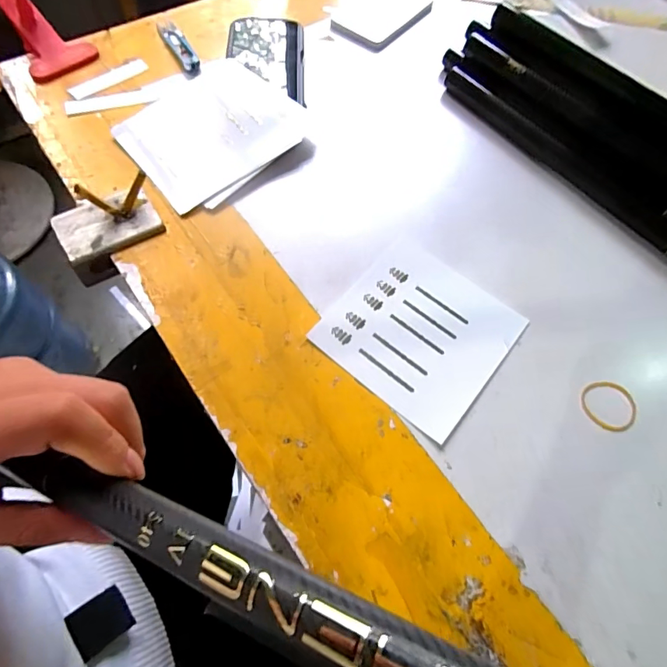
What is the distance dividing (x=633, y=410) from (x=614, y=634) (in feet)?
0.493

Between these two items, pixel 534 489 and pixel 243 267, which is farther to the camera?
pixel 243 267

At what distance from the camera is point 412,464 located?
12.27 inches

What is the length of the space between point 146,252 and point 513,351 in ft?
1.022

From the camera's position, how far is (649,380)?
13.56 inches

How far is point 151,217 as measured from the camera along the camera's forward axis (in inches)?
15.09

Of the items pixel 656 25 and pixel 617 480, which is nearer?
pixel 617 480

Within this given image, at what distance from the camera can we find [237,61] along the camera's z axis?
0.467 m

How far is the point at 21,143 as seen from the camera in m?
1.291

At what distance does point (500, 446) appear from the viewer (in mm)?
323

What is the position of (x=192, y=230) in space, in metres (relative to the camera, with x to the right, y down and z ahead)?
(-0.123, -0.090, 0.388)

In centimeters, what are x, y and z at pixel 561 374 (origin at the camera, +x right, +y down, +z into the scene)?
(17.7, 3.2, 34.9)

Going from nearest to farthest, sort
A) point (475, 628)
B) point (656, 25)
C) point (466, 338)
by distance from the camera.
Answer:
1. point (475, 628)
2. point (466, 338)
3. point (656, 25)

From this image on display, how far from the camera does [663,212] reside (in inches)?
15.83

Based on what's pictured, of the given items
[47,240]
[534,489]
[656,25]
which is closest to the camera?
[534,489]

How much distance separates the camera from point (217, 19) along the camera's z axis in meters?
0.516

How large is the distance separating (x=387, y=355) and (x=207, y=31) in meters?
0.436

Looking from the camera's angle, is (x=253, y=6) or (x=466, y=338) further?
(x=253, y=6)

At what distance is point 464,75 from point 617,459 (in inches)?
15.58

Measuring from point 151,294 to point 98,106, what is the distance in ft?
0.779

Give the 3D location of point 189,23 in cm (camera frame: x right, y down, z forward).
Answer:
(-16.5, -35.6, 51.5)

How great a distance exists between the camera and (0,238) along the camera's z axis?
1162 millimetres

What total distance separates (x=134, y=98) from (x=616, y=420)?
0.531 m
